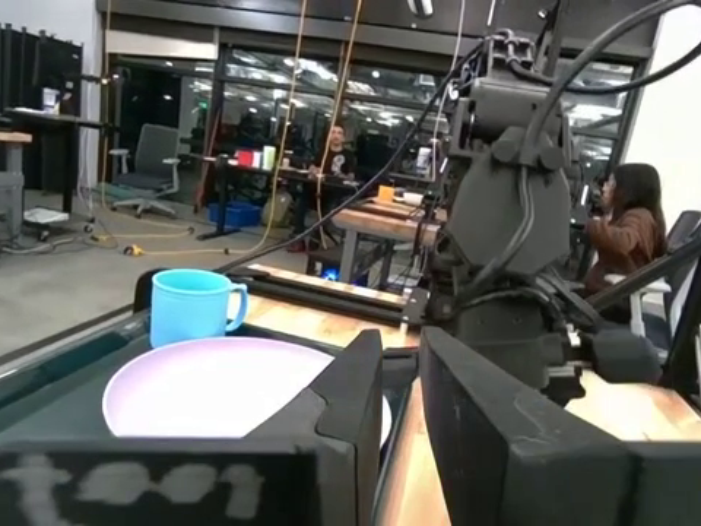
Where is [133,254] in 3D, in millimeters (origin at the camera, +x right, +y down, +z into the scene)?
(-1741, -64, 3838)

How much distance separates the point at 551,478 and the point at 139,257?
4092 mm

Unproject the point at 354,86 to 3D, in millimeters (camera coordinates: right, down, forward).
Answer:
(38, -1644, 4429)

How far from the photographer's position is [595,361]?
297 millimetres

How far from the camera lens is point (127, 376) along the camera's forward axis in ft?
1.390

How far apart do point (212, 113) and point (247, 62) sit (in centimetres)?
61.2

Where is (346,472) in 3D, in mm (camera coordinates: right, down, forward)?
(0, 15, 34)

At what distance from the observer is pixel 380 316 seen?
0.786 m

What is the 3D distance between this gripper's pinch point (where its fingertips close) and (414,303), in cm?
71.5

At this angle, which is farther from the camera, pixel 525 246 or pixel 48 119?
pixel 48 119

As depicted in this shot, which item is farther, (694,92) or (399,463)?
(694,92)

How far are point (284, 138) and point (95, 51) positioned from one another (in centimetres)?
195.7

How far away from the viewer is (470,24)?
4003mm

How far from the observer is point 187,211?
5.032 metres

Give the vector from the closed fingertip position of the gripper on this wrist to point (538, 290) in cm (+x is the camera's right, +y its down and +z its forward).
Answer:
(9.1, -0.5, 15.0)

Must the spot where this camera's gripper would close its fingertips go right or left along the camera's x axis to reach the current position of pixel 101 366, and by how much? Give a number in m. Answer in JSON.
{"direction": "left", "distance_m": 0.275}

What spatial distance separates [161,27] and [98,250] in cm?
237.4

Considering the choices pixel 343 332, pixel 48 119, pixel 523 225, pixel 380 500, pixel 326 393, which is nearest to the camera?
pixel 326 393

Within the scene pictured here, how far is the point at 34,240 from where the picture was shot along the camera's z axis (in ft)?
11.915

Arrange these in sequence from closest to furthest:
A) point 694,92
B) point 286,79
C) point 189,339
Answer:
point 189,339
point 694,92
point 286,79

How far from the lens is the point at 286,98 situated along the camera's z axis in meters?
4.626

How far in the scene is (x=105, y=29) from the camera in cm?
475.8

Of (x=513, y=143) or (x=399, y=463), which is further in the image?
(x=399, y=463)

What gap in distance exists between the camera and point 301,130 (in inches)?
181.56

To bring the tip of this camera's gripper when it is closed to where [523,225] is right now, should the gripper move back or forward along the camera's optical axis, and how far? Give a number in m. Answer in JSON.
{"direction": "forward", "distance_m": 0.136}

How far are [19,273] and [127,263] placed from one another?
27.84 inches

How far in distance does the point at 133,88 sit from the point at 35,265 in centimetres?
240.2
